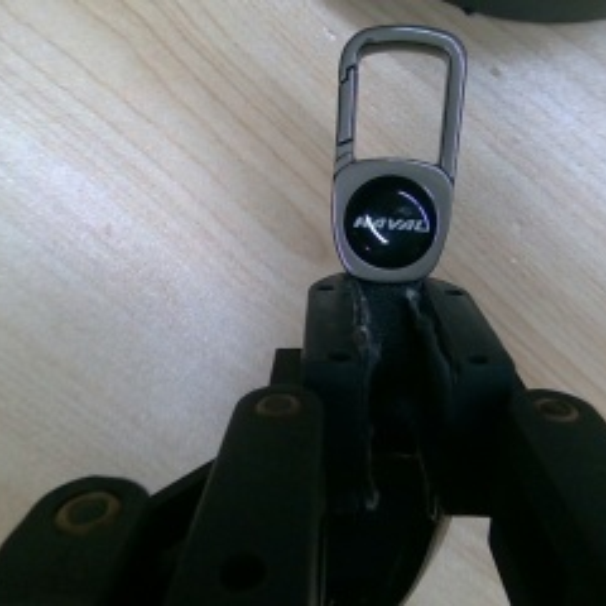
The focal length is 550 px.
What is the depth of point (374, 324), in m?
0.09
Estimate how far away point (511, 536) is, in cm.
6.9
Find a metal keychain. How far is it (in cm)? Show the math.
Pixel: (390, 190)
Opposite edges: (338, 148), (456, 160)
Apparent size = sqrt((456 - 338)**2 + (160 - 148)**2) = 119 px
Real size ~ 1.7 cm
Distance from the camera = focal length * real size / apparent size = 550 * 1.7 / 119 = 7.9 cm
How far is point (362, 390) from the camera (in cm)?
7.6
